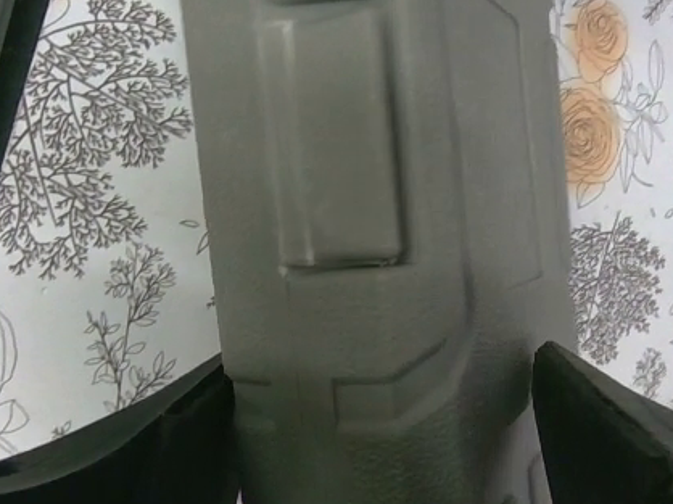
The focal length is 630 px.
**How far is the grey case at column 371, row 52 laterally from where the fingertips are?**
Left by 3 mm

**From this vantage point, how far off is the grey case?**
93 mm

